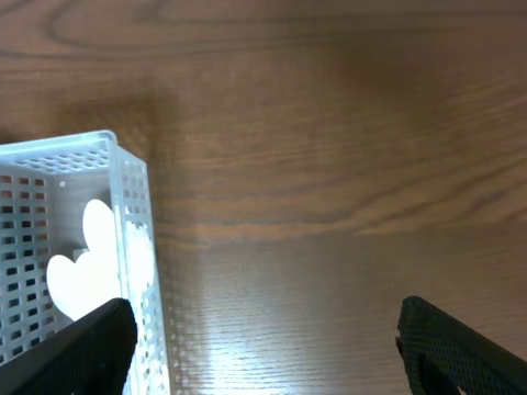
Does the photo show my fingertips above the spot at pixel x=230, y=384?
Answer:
Yes.
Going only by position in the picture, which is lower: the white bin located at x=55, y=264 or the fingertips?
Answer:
The fingertips are lower in the picture.
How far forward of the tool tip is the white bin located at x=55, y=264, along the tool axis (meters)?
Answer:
Approx. 0.208 m.
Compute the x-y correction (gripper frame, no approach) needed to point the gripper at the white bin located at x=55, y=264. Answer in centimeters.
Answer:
It's 19.8 cm left and 13.0 cm down.
